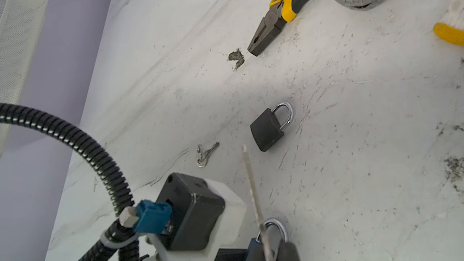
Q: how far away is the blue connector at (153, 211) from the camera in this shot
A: about 5.6 in
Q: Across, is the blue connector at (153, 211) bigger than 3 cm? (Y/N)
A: N
